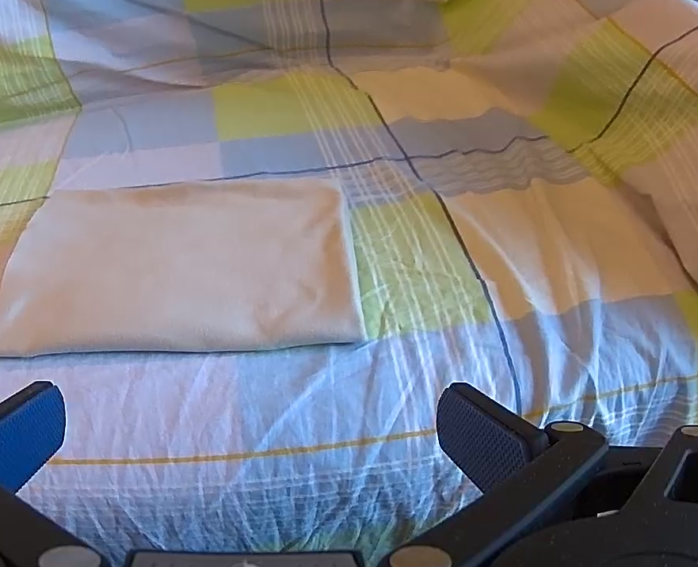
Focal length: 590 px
the spot at (330,255) depth value: 40.9 cm
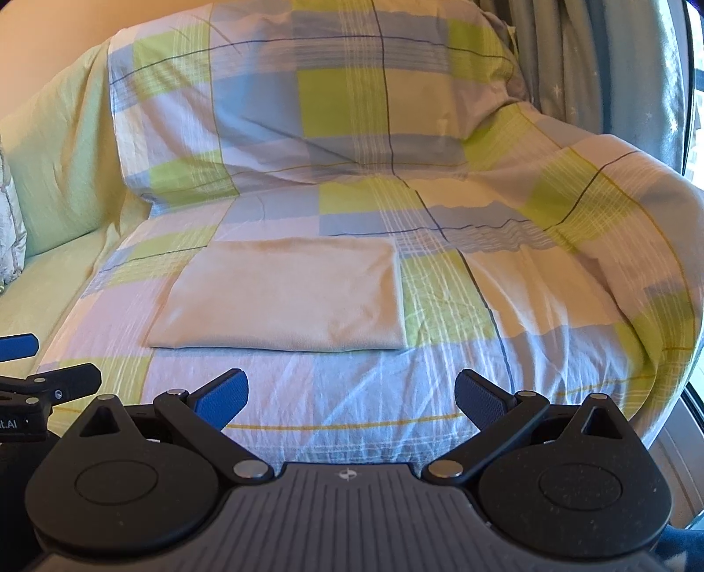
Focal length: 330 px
the spot at (214,34) depth value: 43.3 cm
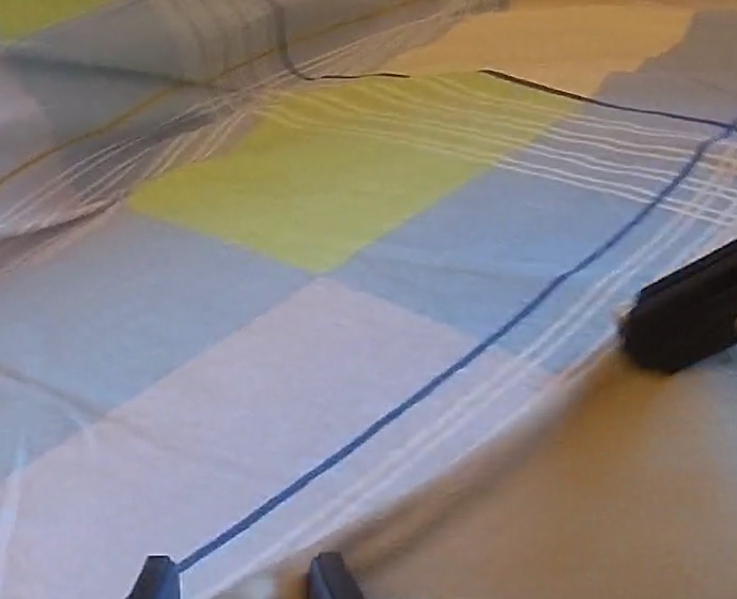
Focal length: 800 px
the spot at (342,14) depth value: 49.9 cm
